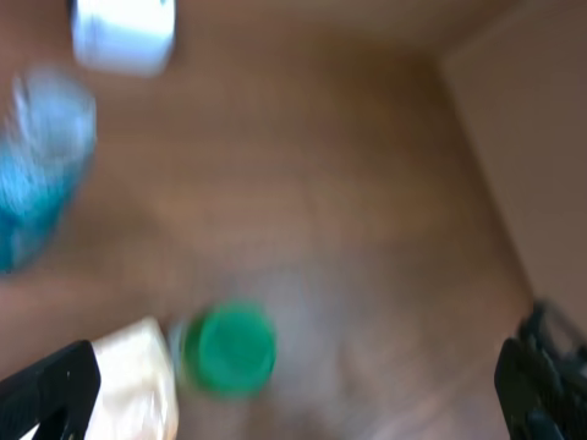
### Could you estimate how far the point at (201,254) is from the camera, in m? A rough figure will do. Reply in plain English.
From the lens, the point at (201,254) is about 0.38 m away.

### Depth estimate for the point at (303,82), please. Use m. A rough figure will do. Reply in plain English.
The point at (303,82) is at a depth of 0.57 m.

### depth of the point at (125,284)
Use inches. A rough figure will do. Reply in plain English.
The distance from the camera to the point at (125,284) is 13 in.

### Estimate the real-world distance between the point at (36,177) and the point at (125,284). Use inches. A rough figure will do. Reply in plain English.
The point at (36,177) and the point at (125,284) sit about 6 in from each other.

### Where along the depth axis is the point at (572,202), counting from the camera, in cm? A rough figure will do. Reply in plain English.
From the lens, the point at (572,202) is about 77 cm away.

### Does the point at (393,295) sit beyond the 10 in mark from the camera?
Yep.

